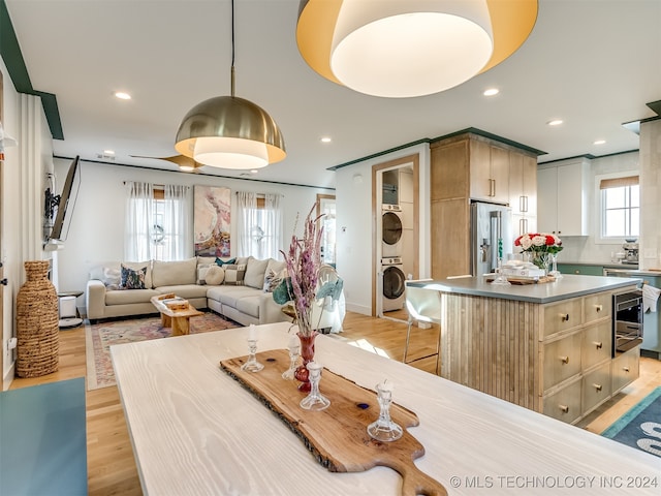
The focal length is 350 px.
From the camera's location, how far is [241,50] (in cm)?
256

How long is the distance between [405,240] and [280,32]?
4.24 meters

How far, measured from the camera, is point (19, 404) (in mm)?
1485

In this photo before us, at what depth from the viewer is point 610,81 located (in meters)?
3.05

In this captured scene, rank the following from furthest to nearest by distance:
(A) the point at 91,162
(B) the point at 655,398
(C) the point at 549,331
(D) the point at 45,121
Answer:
(A) the point at 91,162 > (D) the point at 45,121 > (B) the point at 655,398 > (C) the point at 549,331

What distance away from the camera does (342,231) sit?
6.32 metres

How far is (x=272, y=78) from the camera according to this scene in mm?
2973

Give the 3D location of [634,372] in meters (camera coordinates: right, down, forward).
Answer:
(2.52, 1.03, 2.94)

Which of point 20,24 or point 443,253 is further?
point 443,253

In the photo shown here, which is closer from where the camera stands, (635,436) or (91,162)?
(635,436)

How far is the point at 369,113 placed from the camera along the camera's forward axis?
3.73m

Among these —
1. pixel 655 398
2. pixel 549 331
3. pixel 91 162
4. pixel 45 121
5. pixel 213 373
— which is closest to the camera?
pixel 213 373

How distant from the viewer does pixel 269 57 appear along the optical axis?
2646 mm

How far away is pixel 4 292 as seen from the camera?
2697 mm

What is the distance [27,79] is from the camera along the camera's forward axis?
9.73ft

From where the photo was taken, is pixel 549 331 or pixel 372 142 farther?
pixel 372 142

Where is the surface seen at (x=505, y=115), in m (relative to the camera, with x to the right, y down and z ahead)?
(1.89, -1.43, 3.82)

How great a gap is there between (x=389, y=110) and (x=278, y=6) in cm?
180

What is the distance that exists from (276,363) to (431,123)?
3.60 metres

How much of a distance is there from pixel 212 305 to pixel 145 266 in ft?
4.29

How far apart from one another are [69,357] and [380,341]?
3263 mm

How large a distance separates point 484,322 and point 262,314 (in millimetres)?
2753

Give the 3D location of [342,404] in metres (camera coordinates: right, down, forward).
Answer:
(0.03, 0.43, 0.96)
